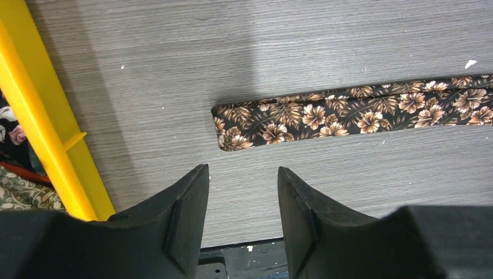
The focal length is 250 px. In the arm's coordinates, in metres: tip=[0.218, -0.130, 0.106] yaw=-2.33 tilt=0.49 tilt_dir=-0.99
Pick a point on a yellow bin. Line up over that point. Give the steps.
Yellow bin: pixel (29, 83)
Spot straight below the gripper: (233, 128)
Offset right in the picture ≈ -0.126 m
Offset up in the picture ≈ 0.047 m
Picture right, in the arm's axes = (cos(yaw), sin(yaw)) = (cos(-2.33), sin(-2.33)) = (-0.688, -0.725)
Picture up, in the arm's axes = (-sin(yaw), cos(yaw)) = (0.725, -0.688)
Move = offset right × picture right + offset up × picture up = -0.126 × (-0.688, -0.725) + 0.047 × (0.725, -0.688) = (0.121, 0.059) m
New position = tip + move = (0.218, -0.130) + (0.121, 0.059) = (0.339, -0.071) m
Length of the move = √(0.121² + 0.059²) = 0.135 m
Lined up to begin with (within 0.02 m)? 0.135 ≥ 0.02, so no
